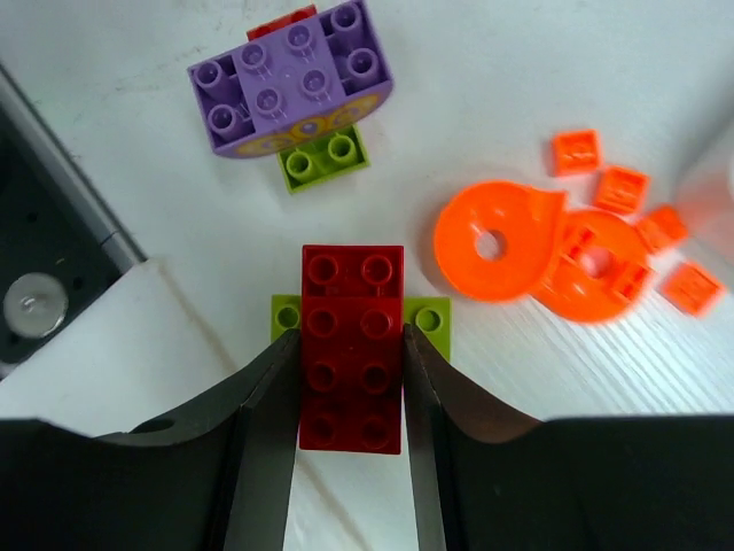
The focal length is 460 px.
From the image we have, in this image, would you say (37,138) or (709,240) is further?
(37,138)

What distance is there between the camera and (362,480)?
0.19 m

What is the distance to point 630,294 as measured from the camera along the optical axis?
170mm

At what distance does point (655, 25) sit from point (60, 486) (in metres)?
0.24

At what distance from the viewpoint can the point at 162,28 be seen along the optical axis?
8.44 inches

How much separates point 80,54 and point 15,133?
0.05m

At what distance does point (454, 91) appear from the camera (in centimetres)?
19.6

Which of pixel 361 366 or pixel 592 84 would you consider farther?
pixel 592 84

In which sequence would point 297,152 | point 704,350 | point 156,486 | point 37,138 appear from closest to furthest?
point 156,486 < point 297,152 < point 704,350 < point 37,138

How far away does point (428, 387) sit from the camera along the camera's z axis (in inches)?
3.67

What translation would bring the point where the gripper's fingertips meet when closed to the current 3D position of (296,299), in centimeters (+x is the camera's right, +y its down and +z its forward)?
(-2.0, -1.2, 1.0)

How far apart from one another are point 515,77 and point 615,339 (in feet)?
0.39

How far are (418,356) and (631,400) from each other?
120 mm

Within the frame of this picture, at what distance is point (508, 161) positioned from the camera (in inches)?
7.56

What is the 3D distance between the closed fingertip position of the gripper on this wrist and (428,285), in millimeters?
56

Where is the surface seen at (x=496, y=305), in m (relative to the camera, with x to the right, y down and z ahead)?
(0.053, 0.011, 0.190)

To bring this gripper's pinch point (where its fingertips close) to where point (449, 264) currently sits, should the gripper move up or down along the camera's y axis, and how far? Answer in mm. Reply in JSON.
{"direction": "up", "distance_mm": 25}

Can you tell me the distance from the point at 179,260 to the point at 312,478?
0.11 meters

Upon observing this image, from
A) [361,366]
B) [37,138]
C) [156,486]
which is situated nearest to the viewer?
[156,486]

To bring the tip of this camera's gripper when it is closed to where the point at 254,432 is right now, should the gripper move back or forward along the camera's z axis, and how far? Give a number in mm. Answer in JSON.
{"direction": "back", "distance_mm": 66}

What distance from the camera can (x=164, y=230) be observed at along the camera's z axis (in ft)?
0.69

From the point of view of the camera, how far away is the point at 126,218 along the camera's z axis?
21.2cm

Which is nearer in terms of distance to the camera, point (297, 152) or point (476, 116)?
point (297, 152)

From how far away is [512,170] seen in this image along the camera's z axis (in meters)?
0.19

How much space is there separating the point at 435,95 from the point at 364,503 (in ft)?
0.58

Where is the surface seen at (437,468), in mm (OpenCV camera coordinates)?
(10, 29, 68)

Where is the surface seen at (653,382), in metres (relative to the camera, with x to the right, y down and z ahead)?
(0.115, 0.042, 0.181)
